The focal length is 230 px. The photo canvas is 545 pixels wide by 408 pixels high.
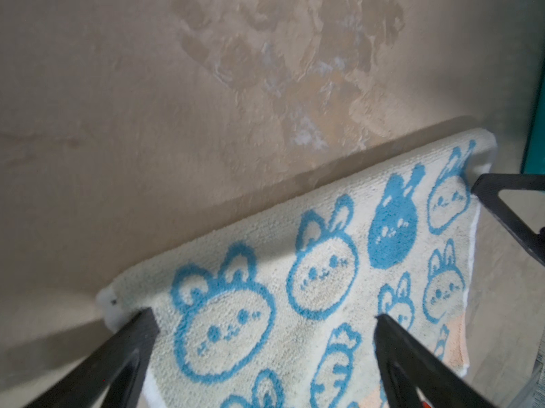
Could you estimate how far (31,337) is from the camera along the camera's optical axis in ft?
0.264

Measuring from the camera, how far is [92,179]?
0.261ft

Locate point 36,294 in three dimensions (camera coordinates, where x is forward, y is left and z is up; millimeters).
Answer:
(79, 83, -30)

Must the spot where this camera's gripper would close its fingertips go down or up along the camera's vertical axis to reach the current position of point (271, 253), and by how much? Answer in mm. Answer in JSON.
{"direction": "up", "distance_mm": 24}

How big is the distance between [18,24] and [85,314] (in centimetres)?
9.3

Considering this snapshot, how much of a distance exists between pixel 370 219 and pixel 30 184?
6.42 inches

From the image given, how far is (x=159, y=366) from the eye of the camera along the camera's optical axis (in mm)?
104

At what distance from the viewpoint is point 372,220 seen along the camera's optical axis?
151mm

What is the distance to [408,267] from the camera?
0.182m

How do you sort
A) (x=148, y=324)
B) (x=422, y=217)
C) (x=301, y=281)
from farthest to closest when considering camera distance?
1. (x=422, y=217)
2. (x=301, y=281)
3. (x=148, y=324)

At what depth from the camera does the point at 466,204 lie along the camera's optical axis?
20.5cm

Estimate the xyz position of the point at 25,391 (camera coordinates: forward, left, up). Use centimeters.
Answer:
(8.3, 9.1, -6.5)

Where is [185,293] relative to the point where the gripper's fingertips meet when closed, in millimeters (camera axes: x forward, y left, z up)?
(8, 36, 10)

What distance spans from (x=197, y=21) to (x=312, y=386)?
202mm

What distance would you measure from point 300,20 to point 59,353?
0.164 metres

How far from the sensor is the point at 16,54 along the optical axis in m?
0.065

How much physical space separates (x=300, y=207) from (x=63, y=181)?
100 mm

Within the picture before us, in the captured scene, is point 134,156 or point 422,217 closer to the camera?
point 134,156

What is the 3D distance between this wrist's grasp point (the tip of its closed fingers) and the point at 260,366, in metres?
0.053

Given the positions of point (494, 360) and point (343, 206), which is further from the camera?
point (494, 360)

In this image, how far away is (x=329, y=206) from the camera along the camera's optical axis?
133 mm

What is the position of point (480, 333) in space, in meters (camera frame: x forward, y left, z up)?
(0.285, -0.247, -0.144)

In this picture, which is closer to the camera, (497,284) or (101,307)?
(101,307)

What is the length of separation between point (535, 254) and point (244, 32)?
23.7 centimetres

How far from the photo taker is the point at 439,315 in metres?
0.223

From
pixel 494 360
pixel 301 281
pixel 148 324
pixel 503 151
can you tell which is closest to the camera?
pixel 148 324

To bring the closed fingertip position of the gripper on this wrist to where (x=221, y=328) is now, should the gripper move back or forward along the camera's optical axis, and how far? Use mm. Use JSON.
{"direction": "forward", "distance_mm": 20}
